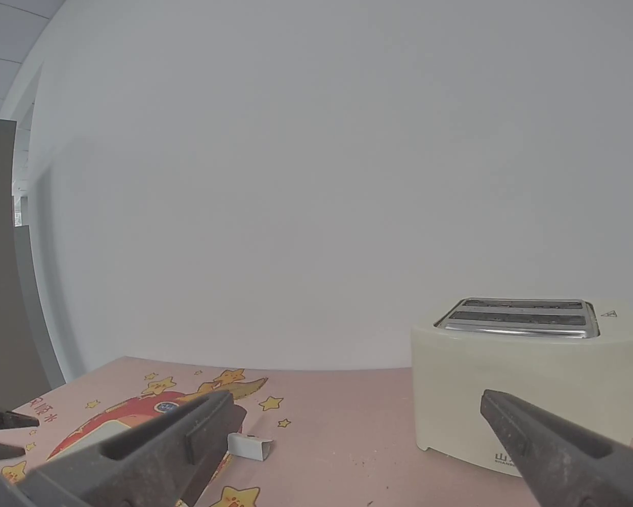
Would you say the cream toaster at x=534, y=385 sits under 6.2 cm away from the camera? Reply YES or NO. NO
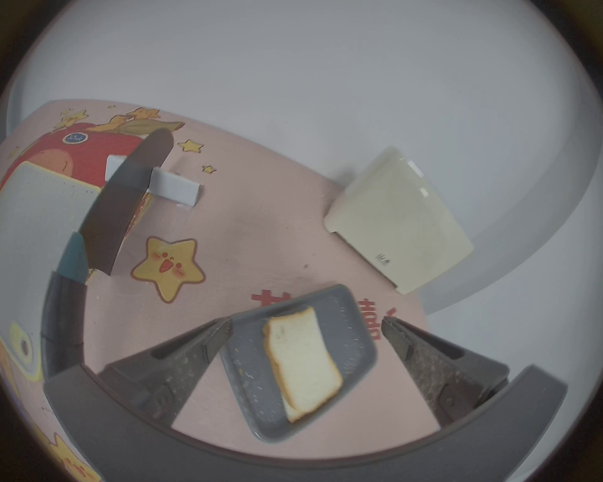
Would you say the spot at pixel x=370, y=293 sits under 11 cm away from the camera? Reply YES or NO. NO
